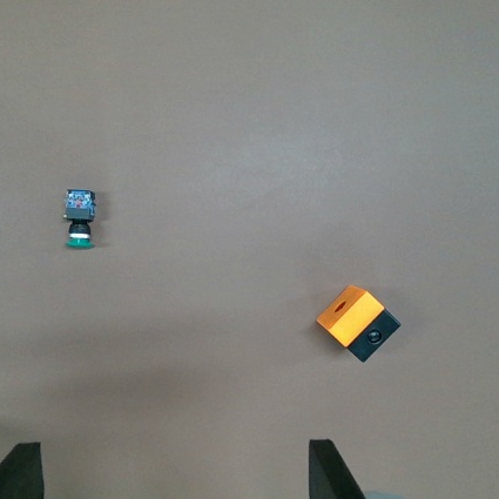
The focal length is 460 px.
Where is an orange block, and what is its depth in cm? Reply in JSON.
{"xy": [356, 308], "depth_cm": 58.8}
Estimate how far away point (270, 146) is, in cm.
63.8
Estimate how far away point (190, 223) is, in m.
0.65
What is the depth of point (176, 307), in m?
0.67
